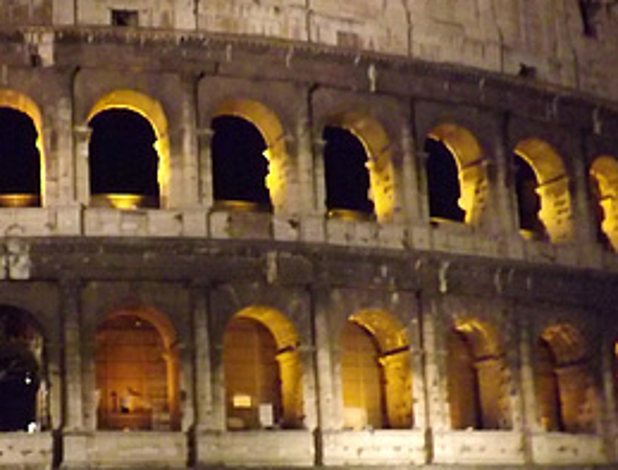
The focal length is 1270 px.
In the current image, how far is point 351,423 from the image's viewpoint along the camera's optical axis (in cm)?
2446

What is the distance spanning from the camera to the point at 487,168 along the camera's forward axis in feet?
87.6

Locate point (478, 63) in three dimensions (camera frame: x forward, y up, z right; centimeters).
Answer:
(2696, 347, 340)

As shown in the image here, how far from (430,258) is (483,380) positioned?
121 inches

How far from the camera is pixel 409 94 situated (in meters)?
25.9

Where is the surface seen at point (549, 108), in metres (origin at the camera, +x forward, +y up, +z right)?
(27.93, 2.62, 5.01)

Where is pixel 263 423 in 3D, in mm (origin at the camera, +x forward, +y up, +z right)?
(23027, -3421, -815)

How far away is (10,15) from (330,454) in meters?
9.81

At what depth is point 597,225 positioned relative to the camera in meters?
30.0

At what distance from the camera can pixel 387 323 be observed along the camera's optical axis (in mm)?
24518

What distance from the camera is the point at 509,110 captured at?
2724 centimetres

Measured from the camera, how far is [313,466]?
73.9 ft

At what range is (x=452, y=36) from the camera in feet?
88.0

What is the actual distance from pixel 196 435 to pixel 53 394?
2.59 meters

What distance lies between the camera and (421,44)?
2626 cm

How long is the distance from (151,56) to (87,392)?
21.0 ft

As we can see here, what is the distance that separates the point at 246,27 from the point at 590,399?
1042 centimetres

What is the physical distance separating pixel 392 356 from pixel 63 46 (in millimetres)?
8584

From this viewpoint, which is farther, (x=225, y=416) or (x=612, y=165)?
(x=612, y=165)

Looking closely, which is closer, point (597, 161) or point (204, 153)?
point (204, 153)

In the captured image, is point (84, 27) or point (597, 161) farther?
point (597, 161)
